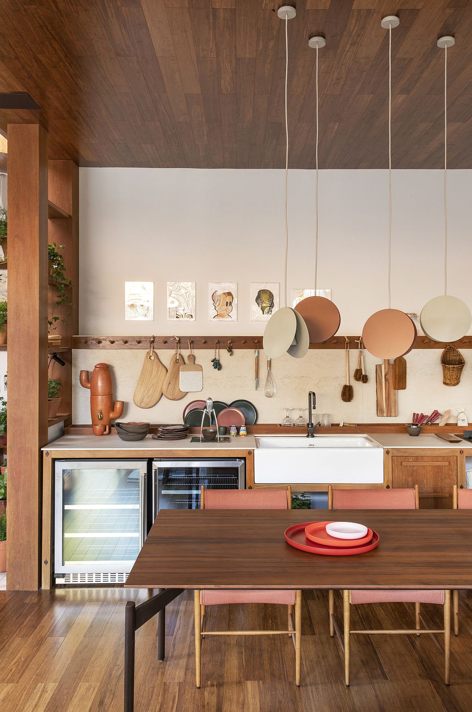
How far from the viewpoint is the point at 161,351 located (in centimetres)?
457

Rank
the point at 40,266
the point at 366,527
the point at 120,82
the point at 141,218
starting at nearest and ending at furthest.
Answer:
the point at 366,527, the point at 120,82, the point at 40,266, the point at 141,218

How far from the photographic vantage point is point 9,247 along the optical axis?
3600 mm

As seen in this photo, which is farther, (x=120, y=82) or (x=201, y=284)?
(x=201, y=284)

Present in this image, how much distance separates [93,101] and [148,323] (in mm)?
1857

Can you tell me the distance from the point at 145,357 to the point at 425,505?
2.44 metres

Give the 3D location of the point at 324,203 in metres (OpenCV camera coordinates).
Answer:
(0.76, -1.31, 4.64)

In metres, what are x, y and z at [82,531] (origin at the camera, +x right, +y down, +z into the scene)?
(-1.07, 1.22, 3.84)

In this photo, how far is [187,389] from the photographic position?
454 centimetres

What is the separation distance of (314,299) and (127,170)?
265 centimetres

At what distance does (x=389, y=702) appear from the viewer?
2504 mm

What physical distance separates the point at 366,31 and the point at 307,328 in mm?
1446

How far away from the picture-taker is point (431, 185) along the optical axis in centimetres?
464

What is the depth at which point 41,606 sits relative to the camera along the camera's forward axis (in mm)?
3442

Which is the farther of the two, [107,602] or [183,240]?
[183,240]

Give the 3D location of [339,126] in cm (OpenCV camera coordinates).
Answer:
(70, -156, 365)

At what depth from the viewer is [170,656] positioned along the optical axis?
2865mm

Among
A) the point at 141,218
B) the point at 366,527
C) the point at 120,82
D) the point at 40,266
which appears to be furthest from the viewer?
the point at 141,218

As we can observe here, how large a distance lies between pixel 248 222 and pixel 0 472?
9.87 feet

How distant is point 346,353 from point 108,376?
1982mm

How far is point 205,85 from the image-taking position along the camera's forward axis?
306 cm

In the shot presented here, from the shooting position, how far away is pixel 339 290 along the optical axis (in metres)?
4.65

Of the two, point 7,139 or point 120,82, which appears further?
point 7,139
